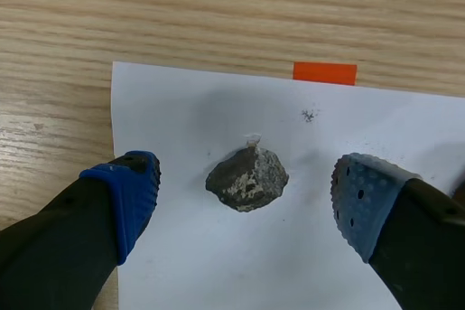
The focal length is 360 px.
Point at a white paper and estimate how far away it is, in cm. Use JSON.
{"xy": [262, 290], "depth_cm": 15.7}
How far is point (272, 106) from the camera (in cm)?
12.1
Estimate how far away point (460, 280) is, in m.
0.073
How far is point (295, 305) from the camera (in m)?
0.159
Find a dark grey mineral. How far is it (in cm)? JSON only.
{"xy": [246, 182], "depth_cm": 12.2}
